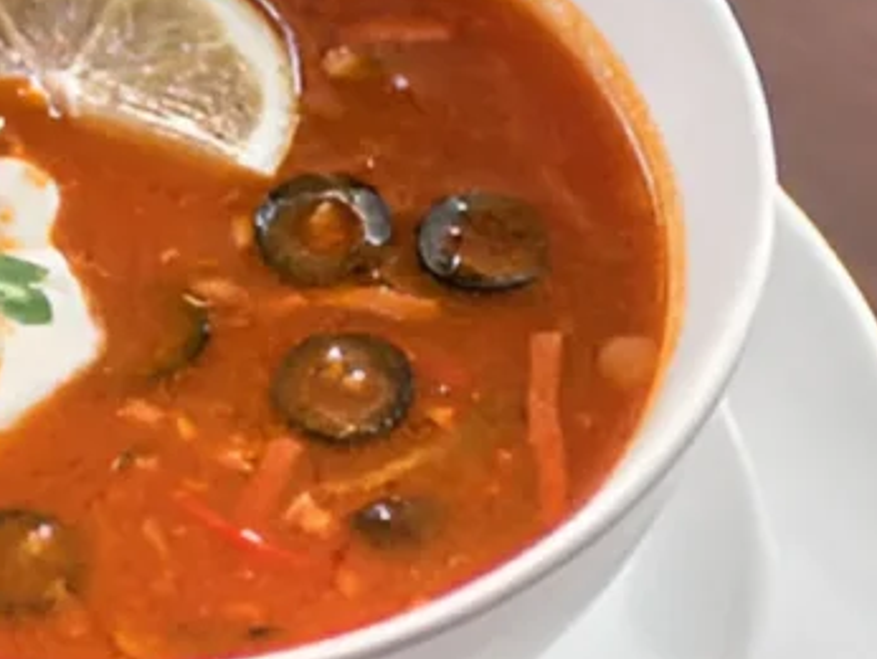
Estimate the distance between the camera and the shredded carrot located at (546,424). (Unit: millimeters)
386 mm.
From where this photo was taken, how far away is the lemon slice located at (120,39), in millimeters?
419 mm.
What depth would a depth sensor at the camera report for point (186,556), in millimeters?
375 mm.
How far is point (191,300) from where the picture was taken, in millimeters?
394 mm.
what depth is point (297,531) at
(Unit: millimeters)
377 mm.
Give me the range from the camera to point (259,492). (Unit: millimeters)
378 mm.
